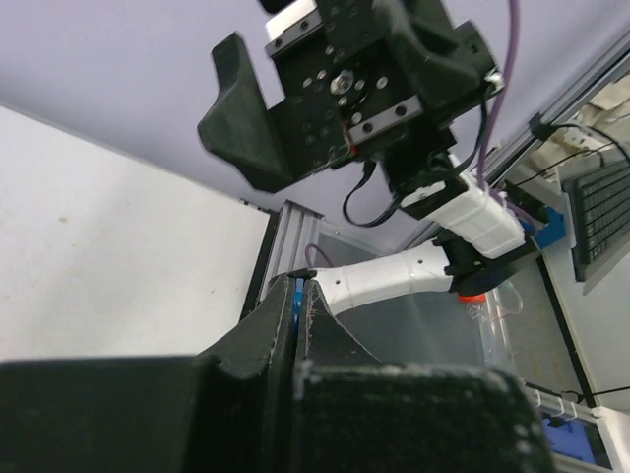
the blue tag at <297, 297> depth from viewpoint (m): 0.12
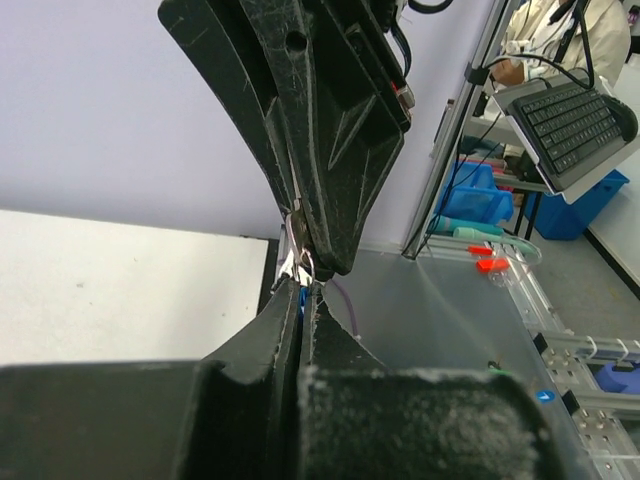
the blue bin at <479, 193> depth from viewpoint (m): 1.03
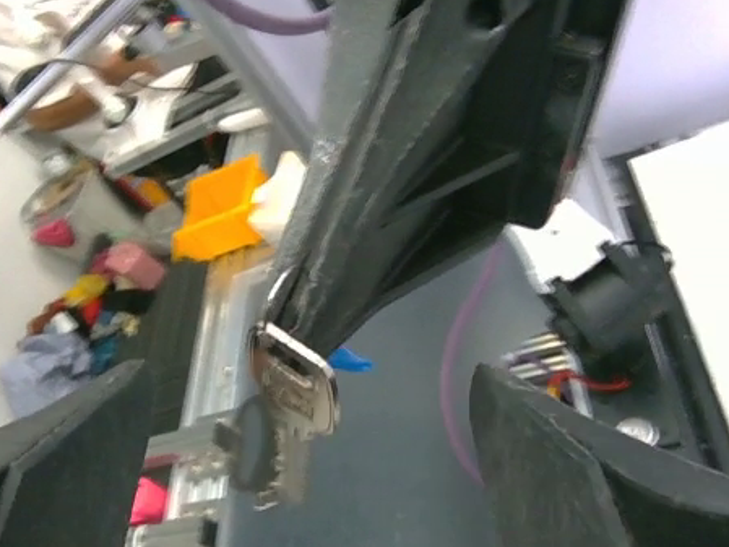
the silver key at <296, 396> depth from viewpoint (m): 0.13
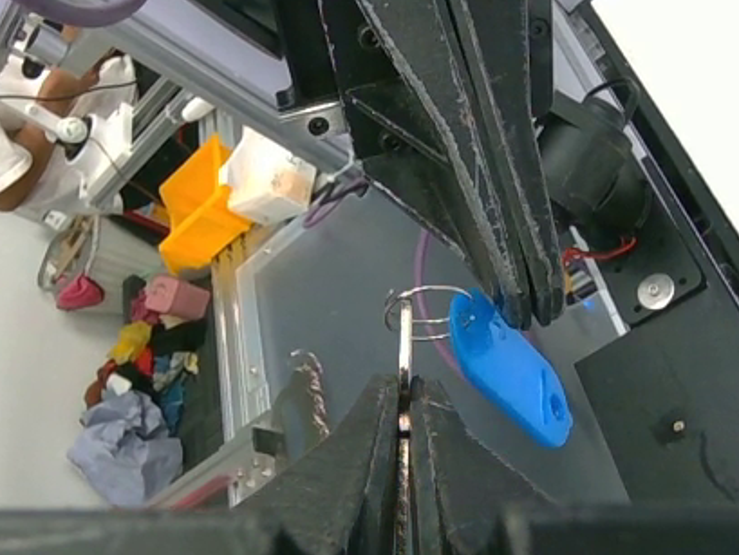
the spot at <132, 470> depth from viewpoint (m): 2.30
